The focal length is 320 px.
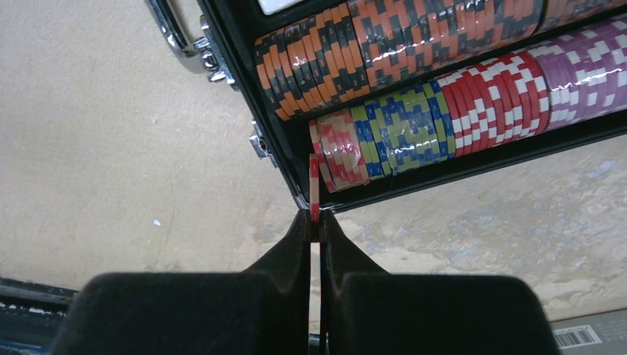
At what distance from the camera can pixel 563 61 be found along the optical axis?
0.415 feet

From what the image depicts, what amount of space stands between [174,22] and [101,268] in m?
0.214

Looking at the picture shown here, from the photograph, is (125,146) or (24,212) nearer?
(125,146)

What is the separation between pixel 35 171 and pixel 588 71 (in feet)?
1.046

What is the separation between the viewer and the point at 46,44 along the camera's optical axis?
6.94 inches

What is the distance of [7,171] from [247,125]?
0.586 feet

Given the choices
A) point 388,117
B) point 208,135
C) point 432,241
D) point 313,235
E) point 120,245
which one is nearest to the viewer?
point 313,235

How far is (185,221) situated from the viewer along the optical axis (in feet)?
0.767

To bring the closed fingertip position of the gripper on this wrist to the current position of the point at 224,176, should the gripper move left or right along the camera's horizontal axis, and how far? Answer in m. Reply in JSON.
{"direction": "left", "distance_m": 0.061}

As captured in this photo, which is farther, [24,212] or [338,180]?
[24,212]

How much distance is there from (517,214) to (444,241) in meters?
0.050

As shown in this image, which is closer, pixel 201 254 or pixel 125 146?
pixel 125 146

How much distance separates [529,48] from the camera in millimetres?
135

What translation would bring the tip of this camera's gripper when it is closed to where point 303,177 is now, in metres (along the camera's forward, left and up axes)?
(0.017, 0.007, 0.018)

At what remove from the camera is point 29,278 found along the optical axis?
277mm

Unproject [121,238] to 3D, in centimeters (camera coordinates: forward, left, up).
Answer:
(24.7, 15.3, -4.3)

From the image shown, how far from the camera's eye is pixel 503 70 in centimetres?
13.4

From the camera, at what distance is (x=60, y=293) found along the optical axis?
0.284 metres

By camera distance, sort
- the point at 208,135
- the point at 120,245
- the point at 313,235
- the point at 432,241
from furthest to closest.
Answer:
the point at 120,245
the point at 432,241
the point at 208,135
the point at 313,235

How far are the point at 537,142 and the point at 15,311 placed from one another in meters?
0.438

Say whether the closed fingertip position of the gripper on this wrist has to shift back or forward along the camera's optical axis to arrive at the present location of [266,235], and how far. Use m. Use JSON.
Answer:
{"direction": "forward", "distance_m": 0.086}

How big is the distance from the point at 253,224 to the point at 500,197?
16.9 cm

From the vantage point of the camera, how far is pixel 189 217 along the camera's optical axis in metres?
0.232

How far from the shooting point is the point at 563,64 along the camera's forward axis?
0.126 m

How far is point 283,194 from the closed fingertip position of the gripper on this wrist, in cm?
7.1

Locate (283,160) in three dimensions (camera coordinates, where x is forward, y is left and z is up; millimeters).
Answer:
(164, 18, 12)

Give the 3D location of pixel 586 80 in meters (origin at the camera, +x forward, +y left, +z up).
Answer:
(0.125, -0.106, 0.040)
